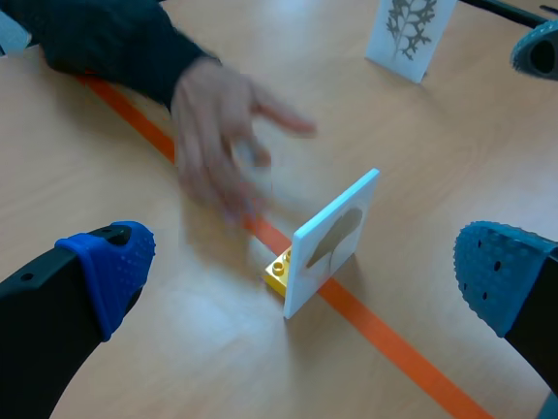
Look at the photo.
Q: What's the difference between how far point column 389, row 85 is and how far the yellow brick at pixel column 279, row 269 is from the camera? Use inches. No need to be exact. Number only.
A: 7
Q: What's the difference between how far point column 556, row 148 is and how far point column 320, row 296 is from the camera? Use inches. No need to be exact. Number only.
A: 5
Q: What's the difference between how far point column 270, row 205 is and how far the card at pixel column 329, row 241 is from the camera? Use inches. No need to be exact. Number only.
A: 4
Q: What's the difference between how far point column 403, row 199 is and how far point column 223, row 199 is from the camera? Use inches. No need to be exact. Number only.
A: 2
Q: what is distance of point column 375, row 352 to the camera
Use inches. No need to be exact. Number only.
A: 11
